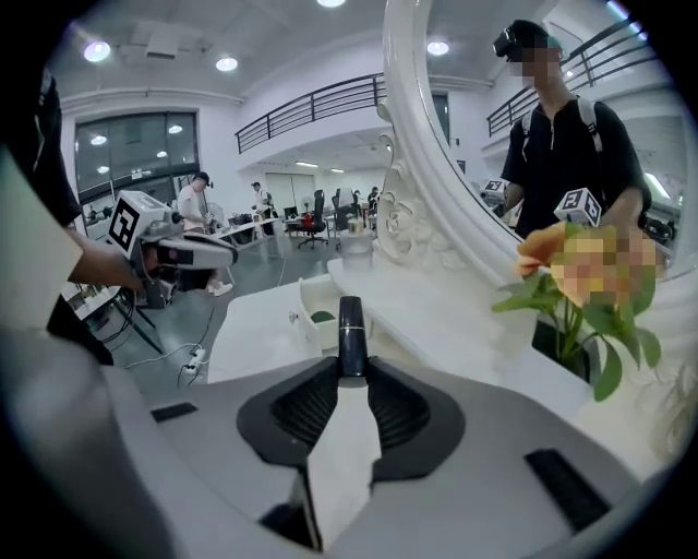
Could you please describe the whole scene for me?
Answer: A gripper holds a small, dark, shiny tube near a white dressing table with an ornate mirror, an open drawer and some flowers. The mirror reflects a person in a dark top wearing a headset, with their face blurred out. Behind is a large, bright workspace with desks, office chairs, other people and a railed upper level.
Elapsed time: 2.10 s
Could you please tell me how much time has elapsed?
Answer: 2.10 s
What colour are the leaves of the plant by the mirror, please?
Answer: They are green.
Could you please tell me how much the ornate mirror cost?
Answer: I'm sorry, but the photo can't show what the mirror cost.
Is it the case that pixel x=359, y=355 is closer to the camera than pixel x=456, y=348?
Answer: yes
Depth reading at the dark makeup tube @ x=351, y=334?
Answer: 13 cm
